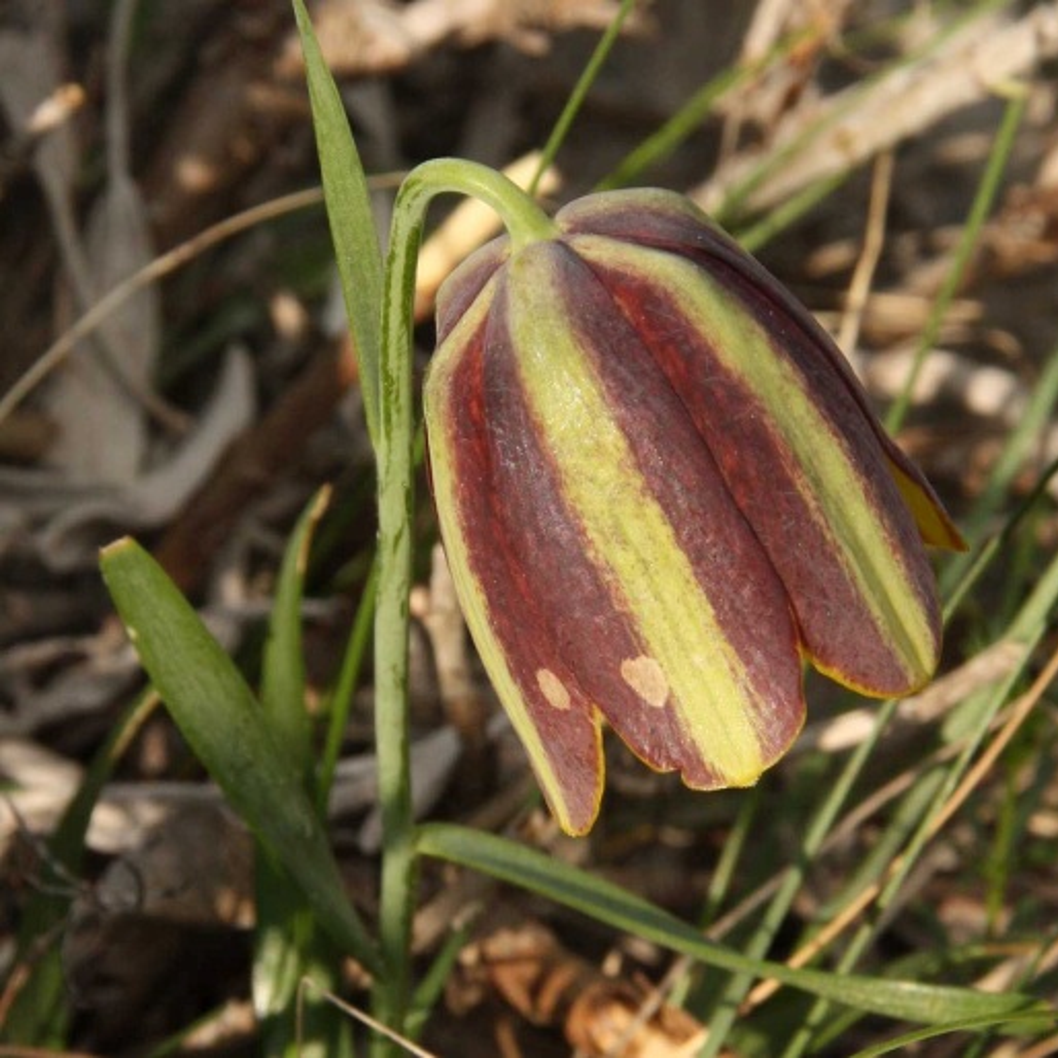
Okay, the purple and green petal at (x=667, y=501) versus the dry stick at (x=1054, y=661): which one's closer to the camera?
purple and green petal

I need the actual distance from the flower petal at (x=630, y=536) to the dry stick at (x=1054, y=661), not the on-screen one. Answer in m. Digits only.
0.048

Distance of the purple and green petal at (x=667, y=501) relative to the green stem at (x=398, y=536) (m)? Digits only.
0.018

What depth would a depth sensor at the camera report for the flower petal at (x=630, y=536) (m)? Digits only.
0.129

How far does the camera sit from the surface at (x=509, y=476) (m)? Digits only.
0.130

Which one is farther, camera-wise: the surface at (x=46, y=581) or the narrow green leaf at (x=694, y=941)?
surface at (x=46, y=581)

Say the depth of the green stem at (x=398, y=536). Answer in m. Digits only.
0.140

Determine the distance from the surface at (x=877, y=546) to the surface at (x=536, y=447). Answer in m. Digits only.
0.018

